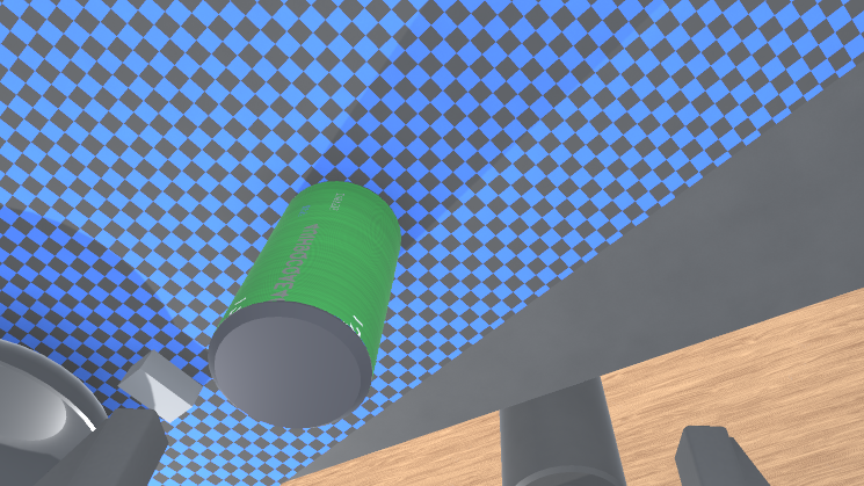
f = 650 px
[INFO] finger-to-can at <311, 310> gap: 14.2cm.
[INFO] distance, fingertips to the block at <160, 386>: 34.1cm.
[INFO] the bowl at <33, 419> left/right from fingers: Left by 29.0cm.
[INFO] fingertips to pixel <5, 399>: 43.1cm.
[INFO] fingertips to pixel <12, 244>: 36.1cm.
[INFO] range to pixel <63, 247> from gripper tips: 34.2cm.
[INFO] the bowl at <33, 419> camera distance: 43.0cm.
